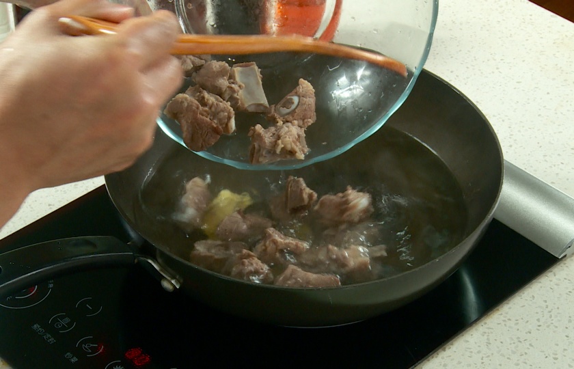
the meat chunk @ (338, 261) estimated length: 54 mm.
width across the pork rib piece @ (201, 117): 41 mm.
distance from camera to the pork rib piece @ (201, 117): 664 mm.
